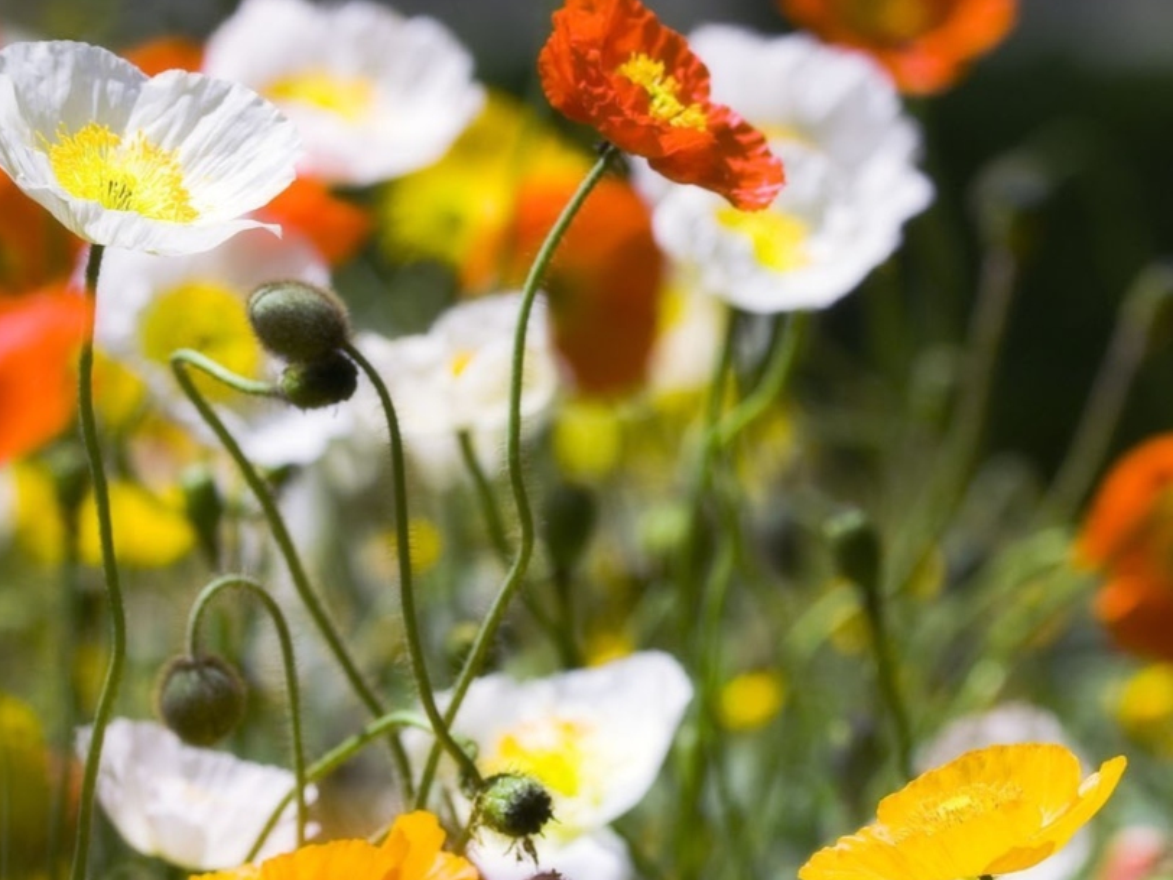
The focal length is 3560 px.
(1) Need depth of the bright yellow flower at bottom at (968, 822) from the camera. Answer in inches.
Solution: about 25.6 inches
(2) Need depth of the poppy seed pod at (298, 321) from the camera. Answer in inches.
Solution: about 27.5 inches
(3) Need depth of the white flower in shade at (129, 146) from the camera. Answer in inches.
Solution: about 28.1 inches
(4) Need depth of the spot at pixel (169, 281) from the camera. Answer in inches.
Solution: about 36.2 inches
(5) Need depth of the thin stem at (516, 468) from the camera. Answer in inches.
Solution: about 26.8 inches
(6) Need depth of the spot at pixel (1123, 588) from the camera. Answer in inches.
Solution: about 38.9 inches
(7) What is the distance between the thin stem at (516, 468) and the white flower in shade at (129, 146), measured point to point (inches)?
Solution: about 4.1 inches
